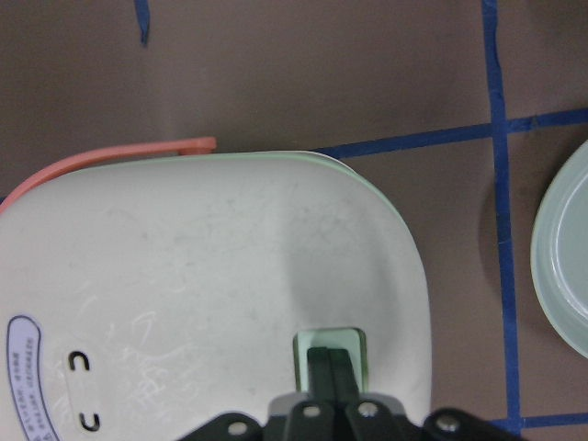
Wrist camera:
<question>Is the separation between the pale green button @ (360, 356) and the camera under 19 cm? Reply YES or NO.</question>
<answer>YES</answer>
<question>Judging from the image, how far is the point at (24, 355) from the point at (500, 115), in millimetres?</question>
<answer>312</answer>
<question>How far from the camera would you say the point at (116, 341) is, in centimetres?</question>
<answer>15.5</answer>
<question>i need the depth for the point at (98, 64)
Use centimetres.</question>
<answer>32.1</answer>
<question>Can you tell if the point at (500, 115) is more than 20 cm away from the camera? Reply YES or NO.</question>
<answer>YES</answer>
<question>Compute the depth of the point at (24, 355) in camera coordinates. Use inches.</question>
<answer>6.3</answer>
